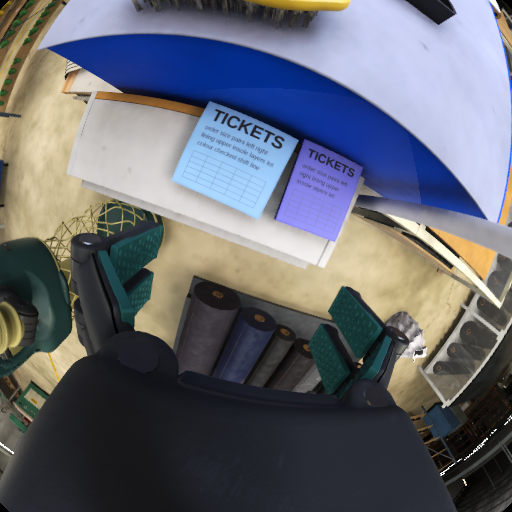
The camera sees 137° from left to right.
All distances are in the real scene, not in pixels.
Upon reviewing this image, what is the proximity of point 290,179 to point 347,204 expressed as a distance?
90 mm

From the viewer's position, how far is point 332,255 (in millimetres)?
1683

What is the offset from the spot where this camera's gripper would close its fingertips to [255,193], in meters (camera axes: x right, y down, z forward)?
(0.007, -0.104, 0.142)

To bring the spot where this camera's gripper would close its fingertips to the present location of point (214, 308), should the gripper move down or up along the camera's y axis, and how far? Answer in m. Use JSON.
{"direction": "down", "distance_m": 0.298}

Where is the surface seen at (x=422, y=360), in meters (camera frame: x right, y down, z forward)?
(2.512, 1.577, 2.271)

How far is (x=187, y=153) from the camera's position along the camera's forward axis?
249mm

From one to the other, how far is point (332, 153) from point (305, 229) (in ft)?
0.38

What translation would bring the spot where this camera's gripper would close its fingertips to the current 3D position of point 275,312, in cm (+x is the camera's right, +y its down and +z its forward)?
(16.4, 43.0, 154.7)

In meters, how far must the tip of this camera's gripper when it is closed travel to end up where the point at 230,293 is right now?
1.42

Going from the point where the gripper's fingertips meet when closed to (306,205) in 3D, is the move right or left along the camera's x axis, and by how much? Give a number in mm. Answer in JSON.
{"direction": "right", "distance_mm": 76}

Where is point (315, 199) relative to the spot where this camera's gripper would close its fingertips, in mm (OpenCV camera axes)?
(89, -100, 152)

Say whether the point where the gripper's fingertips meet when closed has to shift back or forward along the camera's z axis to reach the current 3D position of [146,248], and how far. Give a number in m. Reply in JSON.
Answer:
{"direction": "back", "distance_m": 0.029}

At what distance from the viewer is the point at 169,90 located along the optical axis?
223mm

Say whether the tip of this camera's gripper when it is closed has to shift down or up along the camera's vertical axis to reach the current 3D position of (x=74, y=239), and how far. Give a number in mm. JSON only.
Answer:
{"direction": "up", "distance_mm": 29}

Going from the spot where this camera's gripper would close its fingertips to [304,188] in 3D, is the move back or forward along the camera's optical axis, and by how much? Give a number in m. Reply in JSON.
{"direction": "forward", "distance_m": 0.147}

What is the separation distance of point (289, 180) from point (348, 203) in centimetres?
9.2

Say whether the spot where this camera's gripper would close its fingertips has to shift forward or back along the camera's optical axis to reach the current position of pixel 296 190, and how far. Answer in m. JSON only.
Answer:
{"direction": "forward", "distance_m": 0.148}

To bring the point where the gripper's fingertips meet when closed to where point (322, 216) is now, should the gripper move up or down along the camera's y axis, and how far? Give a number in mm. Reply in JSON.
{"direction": "up", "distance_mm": 78}

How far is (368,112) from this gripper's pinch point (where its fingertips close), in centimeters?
16.8

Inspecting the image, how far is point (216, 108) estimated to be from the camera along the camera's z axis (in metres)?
0.23
